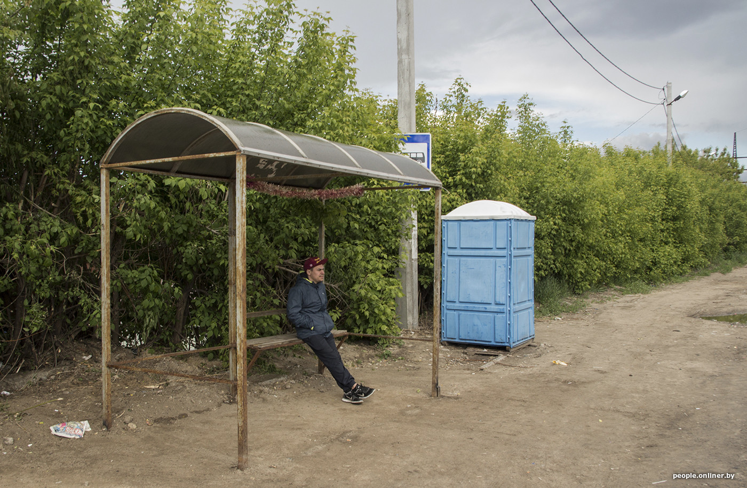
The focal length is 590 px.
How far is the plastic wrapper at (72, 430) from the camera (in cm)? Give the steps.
Edges: (50, 431), (90, 428)
Physical size ≈ 31.5 cm
Apparent size = √((90 - 50)² + (431 - 428)²) = 40 px
Depth = focal length · physical size / apparent size = 590 · 31.5 / 40 = 464.6 cm
